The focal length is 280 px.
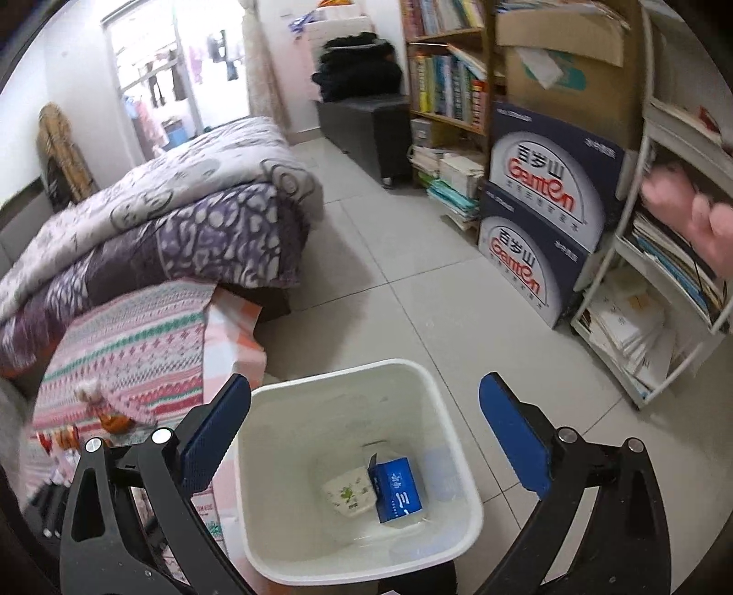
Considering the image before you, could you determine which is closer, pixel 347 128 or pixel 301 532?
pixel 301 532

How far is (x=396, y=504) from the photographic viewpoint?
0.354 metres

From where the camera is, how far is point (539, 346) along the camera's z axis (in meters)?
0.581

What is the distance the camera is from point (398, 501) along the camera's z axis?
1.174 ft

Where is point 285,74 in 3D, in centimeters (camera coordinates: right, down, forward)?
(-67.1, -185.1, 170.6)

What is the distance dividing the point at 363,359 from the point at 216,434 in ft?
1.842

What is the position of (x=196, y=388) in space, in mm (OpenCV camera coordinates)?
(-215, 113, 299)

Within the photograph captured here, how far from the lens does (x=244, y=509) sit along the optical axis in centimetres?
19.9

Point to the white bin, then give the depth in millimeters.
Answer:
(274, 457), 321 millimeters

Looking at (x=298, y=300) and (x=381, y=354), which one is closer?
(x=381, y=354)

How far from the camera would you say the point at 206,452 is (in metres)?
0.067

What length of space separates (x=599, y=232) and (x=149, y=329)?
83.9cm

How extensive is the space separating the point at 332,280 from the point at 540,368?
1.995ft

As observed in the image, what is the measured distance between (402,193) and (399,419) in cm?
102.8

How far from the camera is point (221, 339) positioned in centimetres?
36.2

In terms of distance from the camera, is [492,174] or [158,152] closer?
[492,174]

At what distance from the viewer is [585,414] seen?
0.439m

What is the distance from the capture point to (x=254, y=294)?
647mm
